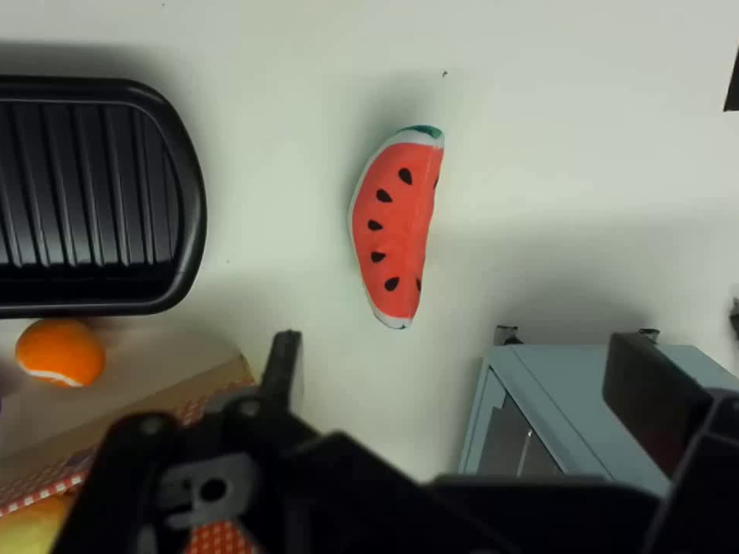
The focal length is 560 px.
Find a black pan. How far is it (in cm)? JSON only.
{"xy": [78, 201], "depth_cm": 37.3}
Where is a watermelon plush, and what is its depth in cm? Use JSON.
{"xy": [394, 224], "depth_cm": 37.3}
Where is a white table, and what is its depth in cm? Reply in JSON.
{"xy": [279, 92], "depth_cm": 36.8}
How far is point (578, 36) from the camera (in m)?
0.38
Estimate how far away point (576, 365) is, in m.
0.42
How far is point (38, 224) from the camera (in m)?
0.38
